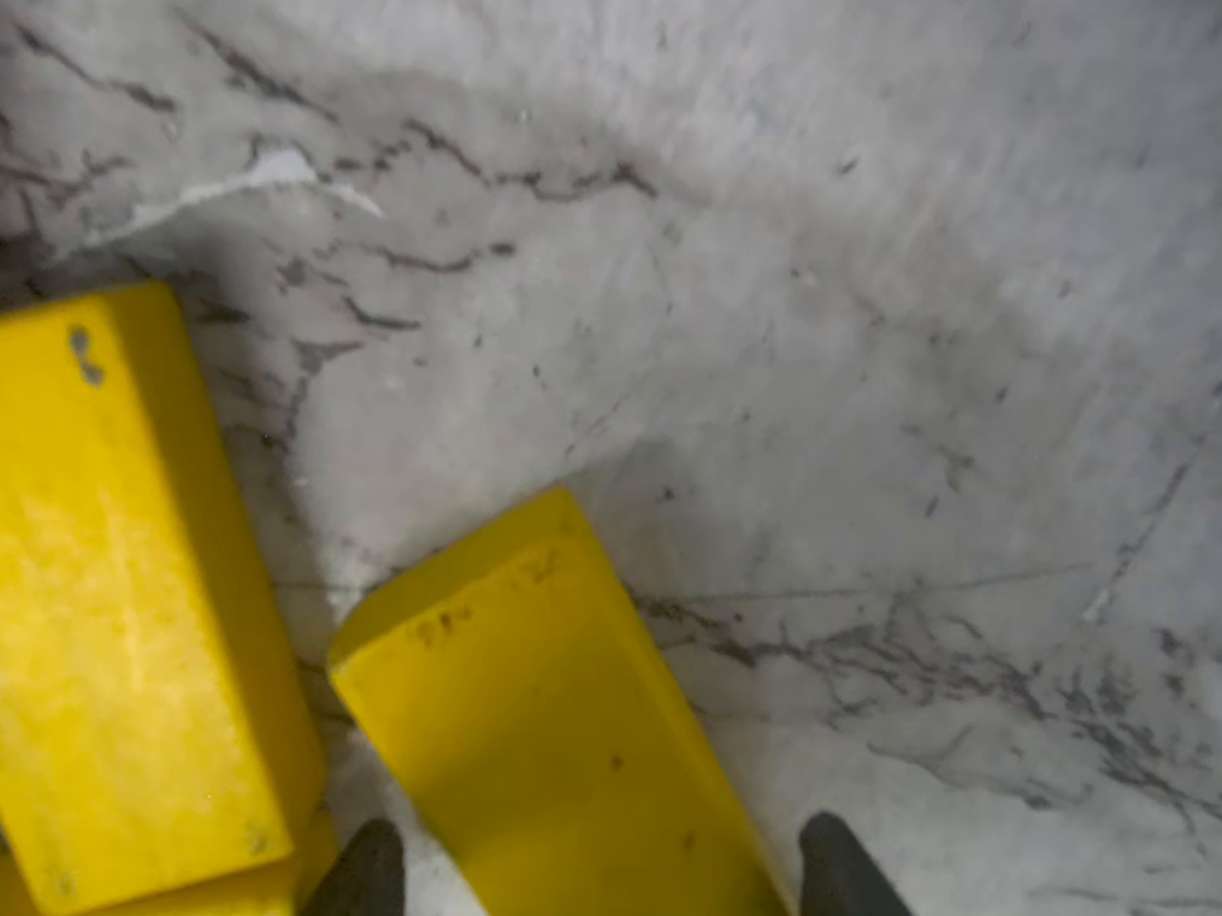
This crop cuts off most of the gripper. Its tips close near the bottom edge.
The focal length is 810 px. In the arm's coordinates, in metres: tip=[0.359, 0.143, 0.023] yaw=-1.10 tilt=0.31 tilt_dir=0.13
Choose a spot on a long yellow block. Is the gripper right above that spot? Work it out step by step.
Long yellow block: at (503, 683)
Going straight down, the gripper lands at: (610, 874)
Error right in the picture ~ -0.012 m
Error up in the picture ~ 0.024 m
Picture right, in the arm's axes = (cos(yaw), sin(yaw)) = (cos(-1.10), sin(-1.10)) = (0.454, -0.891)
Picture up, in the arm's axes = (-sin(yaw), cos(yaw)) = (0.891, 0.454)
Move = error right * picture right + error up * picture up = -0.012 * (0.454, -0.891) + 0.024 * (0.891, 0.454) = (0.016, 0.022) m
New position = tip + move = (0.359, 0.143) + (0.016, 0.022) = (0.375, 0.165) m
Distance to move = sqrt(0.016**2 + 0.022**2) = 0.027 m
Lined up (within 0.02 m)? 0.027 >= 0.02, so no
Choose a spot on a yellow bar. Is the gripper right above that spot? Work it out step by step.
Yellow bar: at (29, 431)
Going straight down, the gripper lands at: (610, 874)
Error right in the picture ~ -0.057 m
Error up in the picture ~ 0.051 m
Picture right, in the arm's axes = (cos(yaw), sin(yaw)) = (cos(-1.10), sin(-1.10)) = (0.454, -0.891)
Picture up, in the arm's axes = (-sin(yaw), cos(yaw)) = (0.891, 0.454)
Move = error right * picture right + error up * picture up = -0.057 * (0.454, -0.891) + 0.051 * (0.891, 0.454) = (0.020, 0.074) m
New position = tip + move = (0.359, 0.143) + (0.020, 0.074) = (0.379, 0.217) m
Distance to move = sqrt(0.020**2 + 0.074**2) = 0.077 m
Lined up (within 0.02 m)? 0.077 >= 0.02, so no
